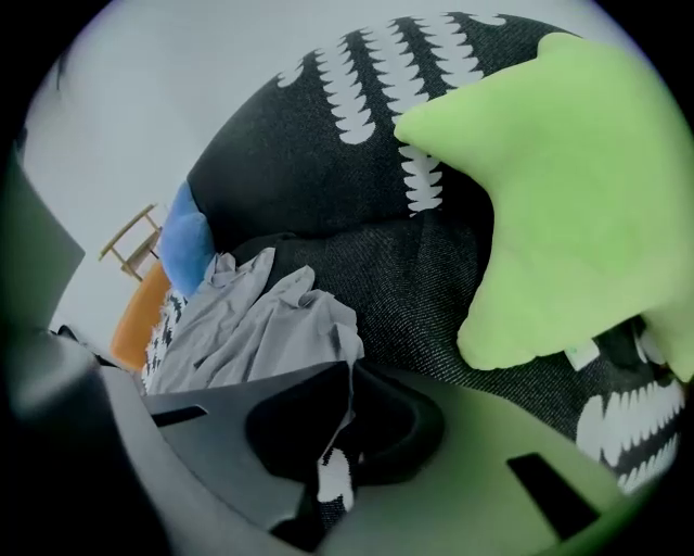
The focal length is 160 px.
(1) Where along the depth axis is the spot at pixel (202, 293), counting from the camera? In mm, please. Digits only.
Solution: 280
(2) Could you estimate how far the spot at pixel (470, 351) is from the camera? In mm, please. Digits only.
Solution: 85
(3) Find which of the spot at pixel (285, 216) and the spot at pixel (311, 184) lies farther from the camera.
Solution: spot at pixel (285, 216)
